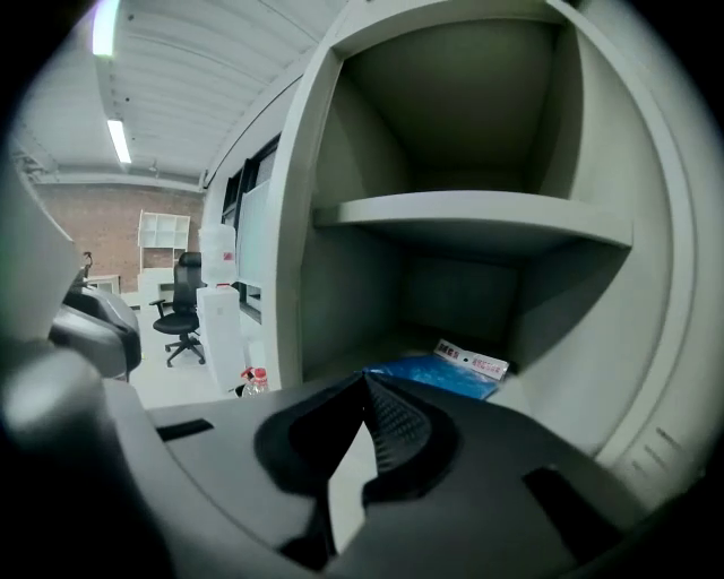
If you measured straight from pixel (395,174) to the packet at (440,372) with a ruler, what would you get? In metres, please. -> Around 0.38 metres.
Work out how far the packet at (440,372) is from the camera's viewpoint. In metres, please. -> Depth: 0.22 metres.
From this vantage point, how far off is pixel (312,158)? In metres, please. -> About 0.13 metres.
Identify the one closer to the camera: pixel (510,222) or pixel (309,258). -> Going with pixel (510,222).
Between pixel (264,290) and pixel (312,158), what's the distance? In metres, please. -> Just about 0.13 metres.
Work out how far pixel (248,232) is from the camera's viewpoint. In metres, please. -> Maybe 1.91 metres.
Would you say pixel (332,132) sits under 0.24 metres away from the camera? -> Yes
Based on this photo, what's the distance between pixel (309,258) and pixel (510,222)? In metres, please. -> 0.19 metres
